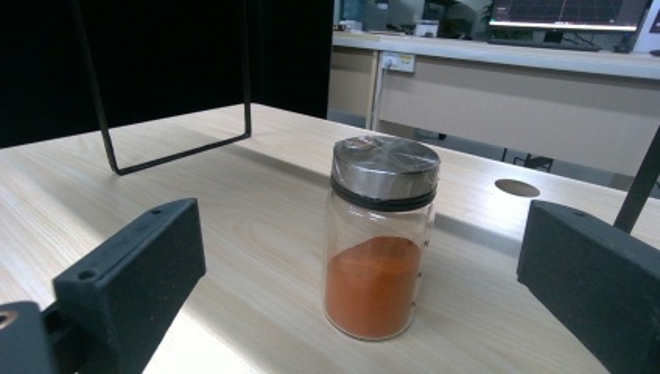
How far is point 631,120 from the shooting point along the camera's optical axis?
1.230m

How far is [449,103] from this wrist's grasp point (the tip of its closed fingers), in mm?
1635

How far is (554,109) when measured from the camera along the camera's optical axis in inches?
53.55

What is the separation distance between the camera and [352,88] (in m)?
1.843

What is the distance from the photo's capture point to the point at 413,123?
68.42 inches

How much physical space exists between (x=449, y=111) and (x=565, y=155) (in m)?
0.516

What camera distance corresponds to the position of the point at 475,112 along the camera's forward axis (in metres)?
1.544

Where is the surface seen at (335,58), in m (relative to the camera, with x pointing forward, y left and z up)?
(1.843, -0.033, 0.700)

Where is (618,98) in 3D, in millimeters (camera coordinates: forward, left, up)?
(1232, -1061, 323)

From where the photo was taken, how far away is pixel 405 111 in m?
1.738

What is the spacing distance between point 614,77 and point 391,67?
2.878 feet

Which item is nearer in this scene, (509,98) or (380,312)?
(380,312)

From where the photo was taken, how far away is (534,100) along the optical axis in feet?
4.562

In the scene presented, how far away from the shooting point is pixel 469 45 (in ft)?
5.098

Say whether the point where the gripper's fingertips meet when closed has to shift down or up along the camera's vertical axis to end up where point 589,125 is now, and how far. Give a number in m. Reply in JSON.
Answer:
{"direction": "up", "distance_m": 0.246}

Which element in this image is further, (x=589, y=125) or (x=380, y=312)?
(x=589, y=125)

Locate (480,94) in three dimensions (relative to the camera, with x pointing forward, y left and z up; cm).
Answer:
(150.6, -67.3, 41.4)

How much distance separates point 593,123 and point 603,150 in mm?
110

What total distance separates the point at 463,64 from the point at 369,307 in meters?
1.548

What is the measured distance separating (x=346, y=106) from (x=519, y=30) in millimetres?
925

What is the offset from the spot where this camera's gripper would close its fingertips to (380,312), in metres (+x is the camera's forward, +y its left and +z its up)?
(0.095, -0.023, -0.070)

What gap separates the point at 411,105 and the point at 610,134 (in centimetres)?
81.2

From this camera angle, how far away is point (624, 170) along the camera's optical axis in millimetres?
1284
